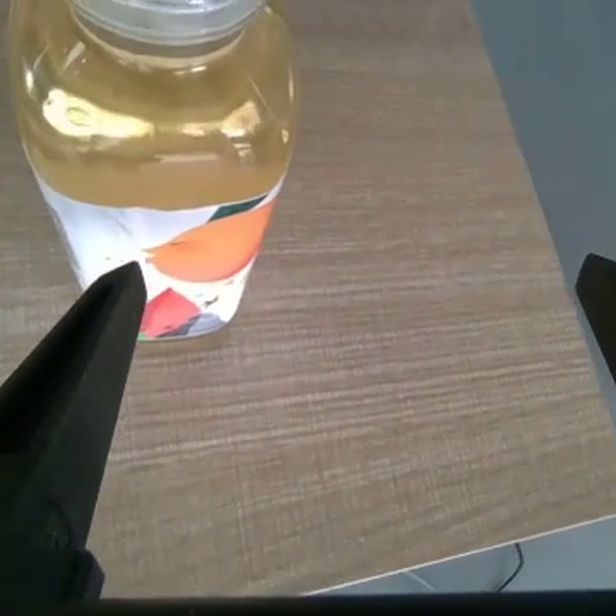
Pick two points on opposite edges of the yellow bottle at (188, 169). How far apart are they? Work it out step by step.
Real span ≈ 5.6 cm
Edges: (33, 169), (286, 169)
Span in pixels = 286 - 33 = 253 px
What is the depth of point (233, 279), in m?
0.18
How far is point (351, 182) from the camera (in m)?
0.30
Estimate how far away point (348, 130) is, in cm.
31.1
